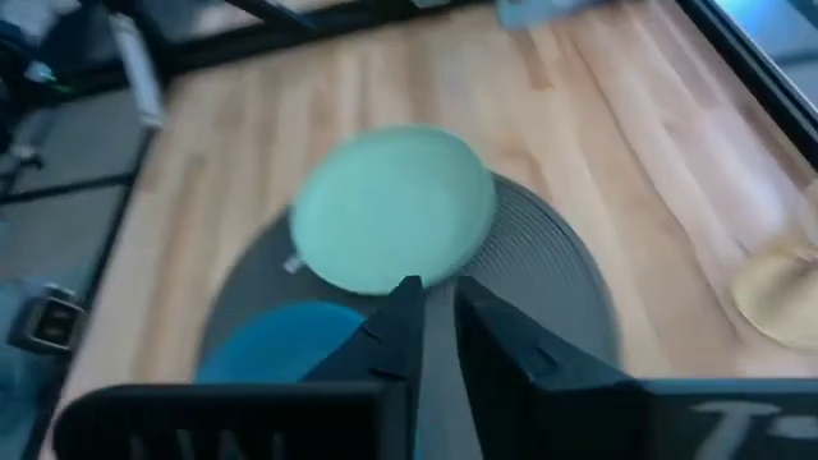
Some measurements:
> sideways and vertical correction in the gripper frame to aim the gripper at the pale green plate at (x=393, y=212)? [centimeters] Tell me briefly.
Move 2.5 centimeters left and 8.0 centimeters down.
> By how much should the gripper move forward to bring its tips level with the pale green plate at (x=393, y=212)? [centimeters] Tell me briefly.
Roughly 32.5 centimeters.
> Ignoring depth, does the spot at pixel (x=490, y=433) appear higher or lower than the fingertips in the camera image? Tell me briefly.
The spot at pixel (x=490, y=433) is lower in the camera image.
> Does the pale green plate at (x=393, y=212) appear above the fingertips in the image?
Yes.
